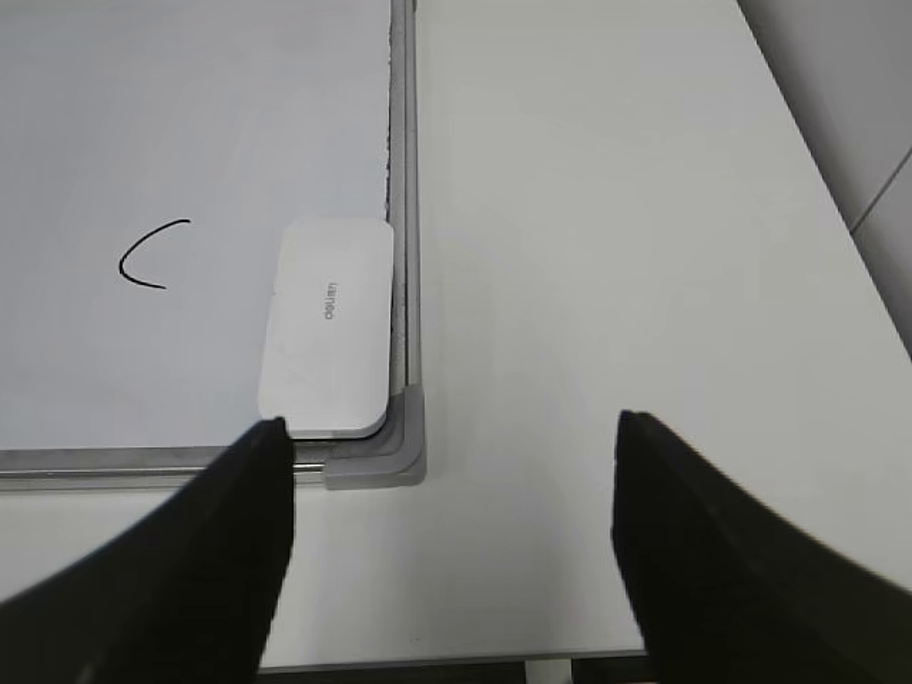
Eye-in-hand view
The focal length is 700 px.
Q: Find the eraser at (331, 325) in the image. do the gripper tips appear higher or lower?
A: lower
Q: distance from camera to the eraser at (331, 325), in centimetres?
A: 35.3
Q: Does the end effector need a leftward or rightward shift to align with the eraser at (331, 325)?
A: left
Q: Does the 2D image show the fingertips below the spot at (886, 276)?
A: yes
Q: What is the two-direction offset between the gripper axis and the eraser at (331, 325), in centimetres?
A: 5.7 left, then 7.7 down
